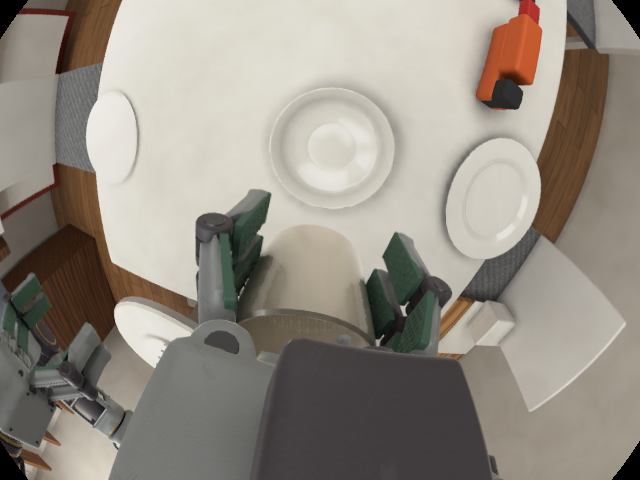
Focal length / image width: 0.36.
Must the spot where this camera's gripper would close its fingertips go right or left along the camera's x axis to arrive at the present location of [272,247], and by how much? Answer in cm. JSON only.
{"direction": "left", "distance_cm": 3.2}

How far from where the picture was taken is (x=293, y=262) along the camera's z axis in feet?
0.39

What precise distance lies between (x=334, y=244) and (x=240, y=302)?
0.07m

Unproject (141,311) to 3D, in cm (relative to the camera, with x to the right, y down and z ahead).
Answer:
(-85.9, 34.4, 82.2)

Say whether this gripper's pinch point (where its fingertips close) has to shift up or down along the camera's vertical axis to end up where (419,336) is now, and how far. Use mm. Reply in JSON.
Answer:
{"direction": "down", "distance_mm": 23}

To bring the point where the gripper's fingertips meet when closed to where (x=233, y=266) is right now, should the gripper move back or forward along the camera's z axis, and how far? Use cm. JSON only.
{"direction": "back", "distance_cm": 2.3}

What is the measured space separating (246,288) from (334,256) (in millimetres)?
52

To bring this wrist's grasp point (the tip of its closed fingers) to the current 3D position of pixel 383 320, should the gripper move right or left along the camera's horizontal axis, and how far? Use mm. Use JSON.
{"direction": "right", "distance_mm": 34}

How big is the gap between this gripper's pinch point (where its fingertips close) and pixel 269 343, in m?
0.07

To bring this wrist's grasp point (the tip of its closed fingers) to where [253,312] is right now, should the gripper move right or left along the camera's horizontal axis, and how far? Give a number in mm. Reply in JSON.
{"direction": "left", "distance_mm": 30}

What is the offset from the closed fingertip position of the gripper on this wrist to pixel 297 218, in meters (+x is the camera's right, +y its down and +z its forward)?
(-0.042, -0.049, 0.270)

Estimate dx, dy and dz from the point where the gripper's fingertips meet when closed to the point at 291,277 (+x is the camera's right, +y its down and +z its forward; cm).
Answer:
(-1.5, 0.8, -2.9)

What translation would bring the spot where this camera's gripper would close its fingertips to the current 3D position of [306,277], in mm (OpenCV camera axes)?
(-8, 8, -29)

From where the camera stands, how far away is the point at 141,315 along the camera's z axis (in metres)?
0.84

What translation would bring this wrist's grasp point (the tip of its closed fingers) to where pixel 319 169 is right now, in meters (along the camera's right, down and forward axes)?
(-0.002, -0.123, 0.216)

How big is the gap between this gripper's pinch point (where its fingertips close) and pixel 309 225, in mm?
31

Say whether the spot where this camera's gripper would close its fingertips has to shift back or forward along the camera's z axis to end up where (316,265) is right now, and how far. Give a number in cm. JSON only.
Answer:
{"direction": "back", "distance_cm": 1.9}

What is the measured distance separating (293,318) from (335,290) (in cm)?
8.8

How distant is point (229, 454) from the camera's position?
24mm

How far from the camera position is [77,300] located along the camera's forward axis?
3.934 feet
